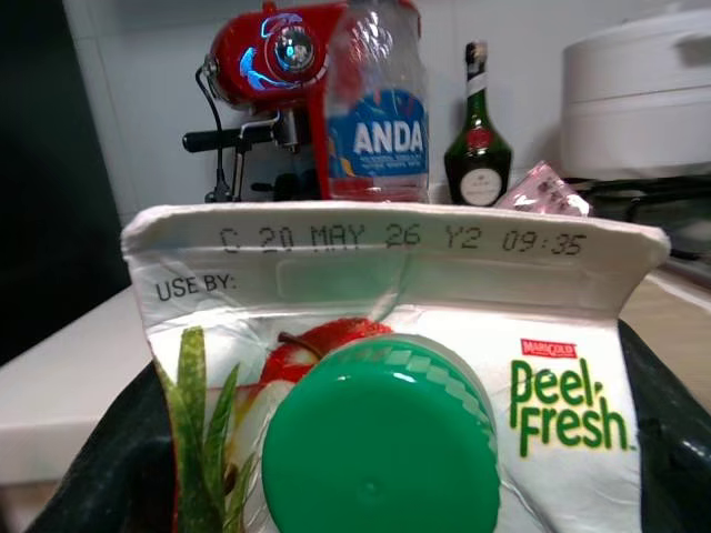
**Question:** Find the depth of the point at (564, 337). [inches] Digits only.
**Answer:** 2.7

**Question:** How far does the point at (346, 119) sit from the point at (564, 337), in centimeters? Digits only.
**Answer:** 19.3

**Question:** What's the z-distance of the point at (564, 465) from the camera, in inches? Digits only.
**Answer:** 2.5

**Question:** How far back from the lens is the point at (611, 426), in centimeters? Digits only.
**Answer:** 6.3

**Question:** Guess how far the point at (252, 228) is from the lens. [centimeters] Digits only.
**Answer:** 6.2

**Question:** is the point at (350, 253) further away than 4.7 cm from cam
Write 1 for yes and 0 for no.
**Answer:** 1

